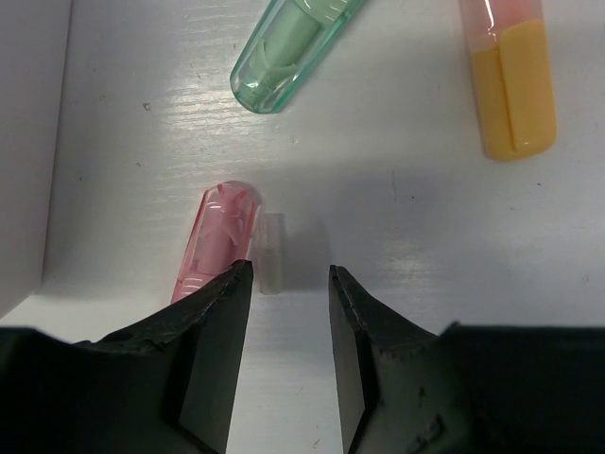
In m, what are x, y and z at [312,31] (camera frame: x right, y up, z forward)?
(0.003, 0.067, 0.125)

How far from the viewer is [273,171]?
0.15m

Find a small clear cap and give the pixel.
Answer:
[271,253]

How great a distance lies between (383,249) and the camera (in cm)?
15.9

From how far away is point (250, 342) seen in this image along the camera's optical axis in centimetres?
17.4

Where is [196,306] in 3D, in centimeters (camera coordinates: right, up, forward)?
(-2.8, -2.0, 9.6)

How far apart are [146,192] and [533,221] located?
0.16 meters

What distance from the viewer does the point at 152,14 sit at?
0.431ft

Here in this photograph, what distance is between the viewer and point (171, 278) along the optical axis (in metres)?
0.16

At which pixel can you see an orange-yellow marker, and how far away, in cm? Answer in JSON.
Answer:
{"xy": [509, 85], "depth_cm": 12.4}

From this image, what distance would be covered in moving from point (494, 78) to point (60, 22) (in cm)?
14.9

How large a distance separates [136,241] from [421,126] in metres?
0.13

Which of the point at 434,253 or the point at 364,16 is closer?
the point at 364,16

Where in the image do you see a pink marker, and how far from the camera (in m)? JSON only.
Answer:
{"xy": [219, 237], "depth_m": 0.149}

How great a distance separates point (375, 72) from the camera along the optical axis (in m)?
0.14

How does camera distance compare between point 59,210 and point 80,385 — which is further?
point 59,210

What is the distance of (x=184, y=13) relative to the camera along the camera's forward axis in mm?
131

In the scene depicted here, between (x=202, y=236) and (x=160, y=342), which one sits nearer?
(x=160, y=342)

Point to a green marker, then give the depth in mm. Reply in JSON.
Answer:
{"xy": [293, 47], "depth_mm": 127}

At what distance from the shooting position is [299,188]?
0.15 m

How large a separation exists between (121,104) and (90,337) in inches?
4.26
